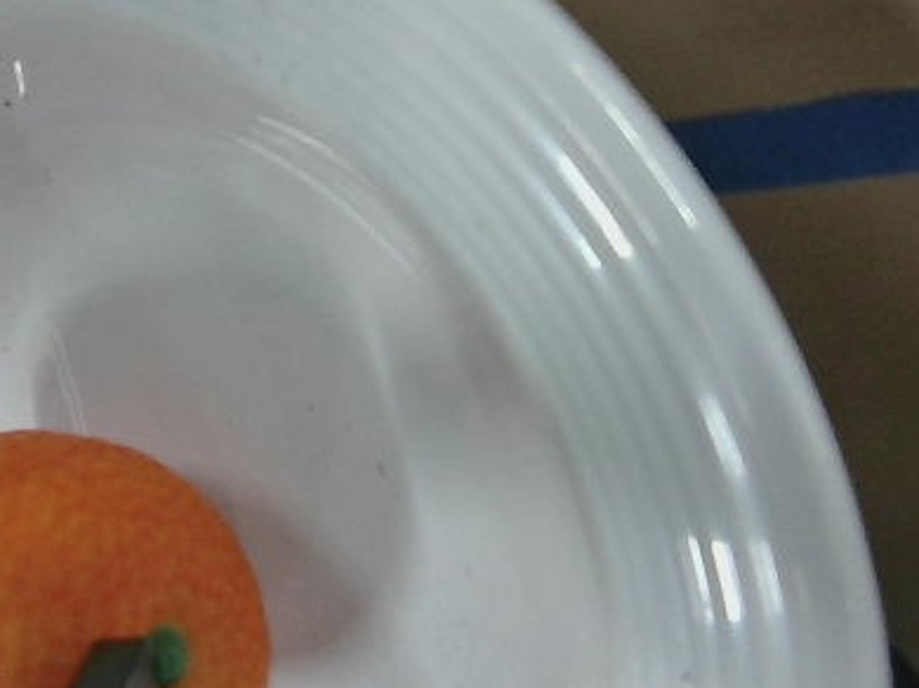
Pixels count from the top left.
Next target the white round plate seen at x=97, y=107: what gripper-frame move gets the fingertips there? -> left: 56 mm, up: 80 mm and forward: 6 mm
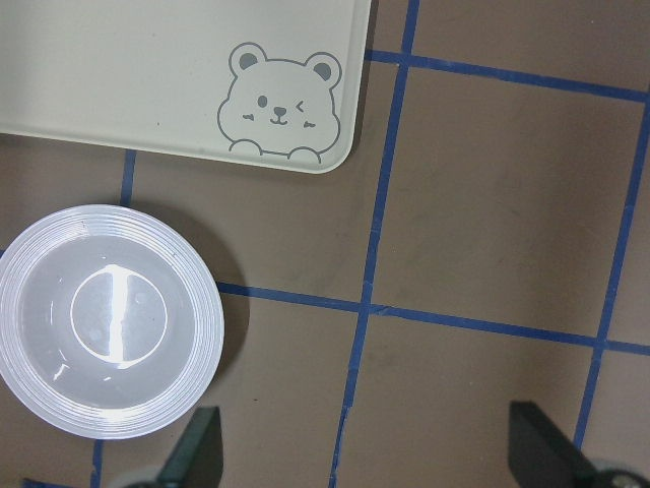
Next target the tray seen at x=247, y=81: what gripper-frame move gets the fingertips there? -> left: 89 mm, up: 180 mm and forward: 297 mm
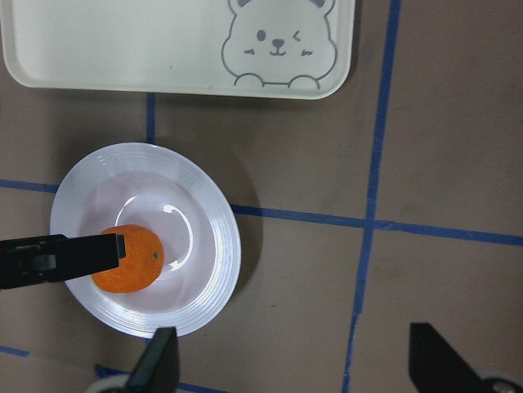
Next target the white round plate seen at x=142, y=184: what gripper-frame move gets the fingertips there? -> left: 146 mm, up: 45 mm and forward: 258 mm
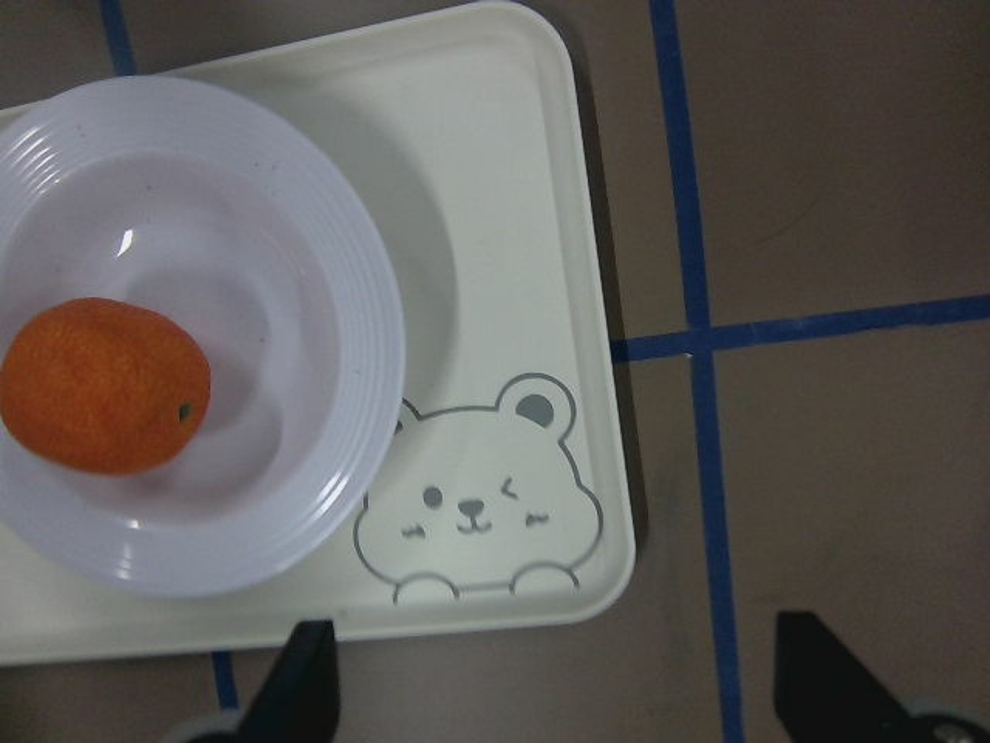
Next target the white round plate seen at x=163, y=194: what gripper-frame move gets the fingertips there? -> left: 156 mm, up: 119 mm and forward: 157 mm
